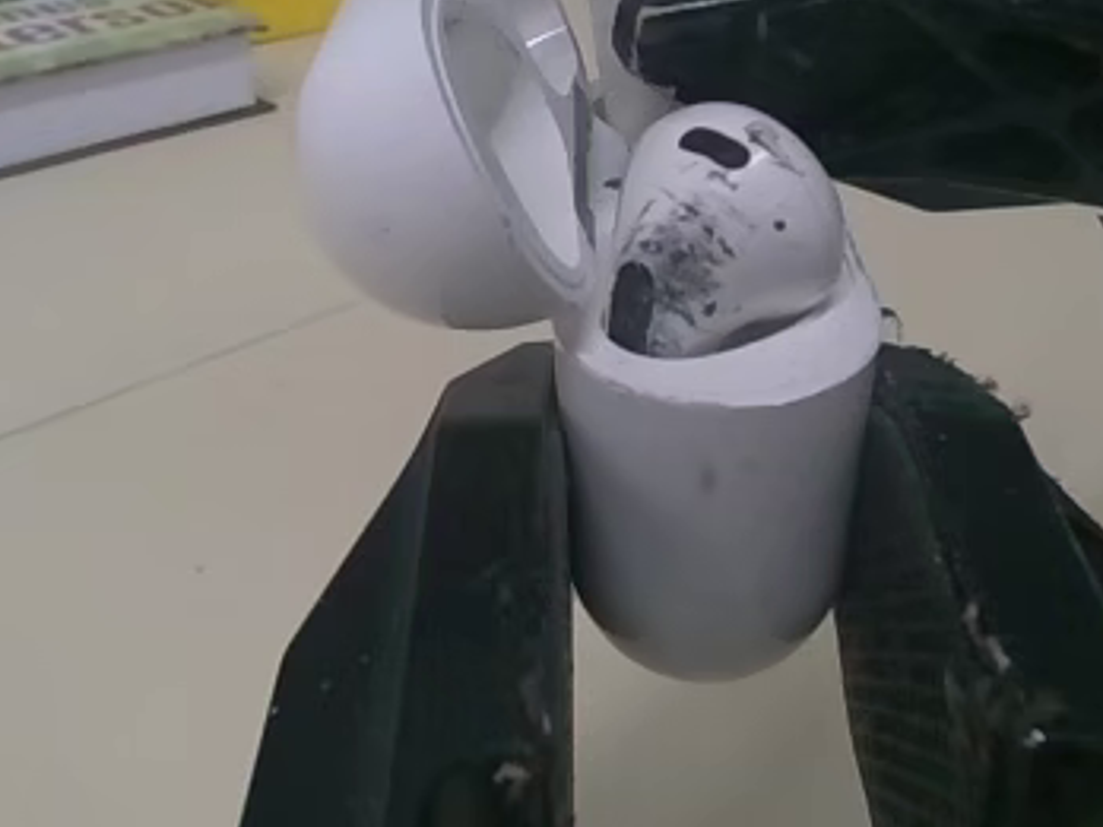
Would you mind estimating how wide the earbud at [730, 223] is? 0.5 inches
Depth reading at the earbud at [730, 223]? 2.8 inches
